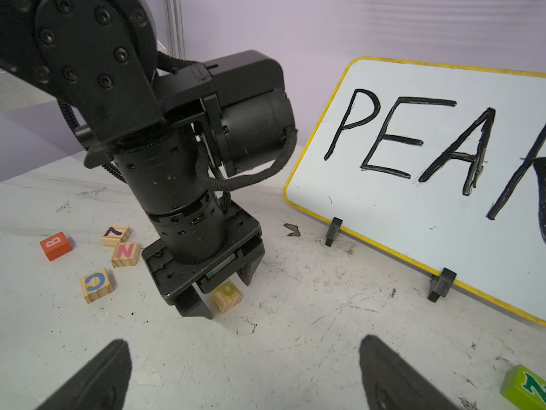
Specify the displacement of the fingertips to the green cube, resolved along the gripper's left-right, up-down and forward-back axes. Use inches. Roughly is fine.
right 10, down 6, forward 3

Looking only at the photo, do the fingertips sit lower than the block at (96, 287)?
yes

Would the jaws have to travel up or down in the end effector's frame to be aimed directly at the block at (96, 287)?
down

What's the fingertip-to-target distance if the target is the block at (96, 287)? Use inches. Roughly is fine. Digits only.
11

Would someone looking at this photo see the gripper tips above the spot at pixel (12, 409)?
yes

